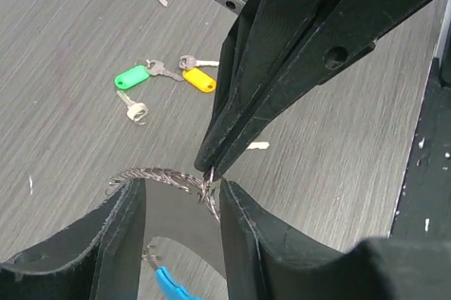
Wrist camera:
To put the plain silver key at (x=156, y=67) dead centre, is aiming the camera a bit more to the right the correct fix?
Answer: no
With pixel columns counted from the left edge, is the green key at (x=137, y=74)'s column minus the centre column positive or negative?
Answer: negative
To blur out the plain silver key at (x=156, y=67) for privacy, which half of the image can stay sharp, left or right?
Answer: right
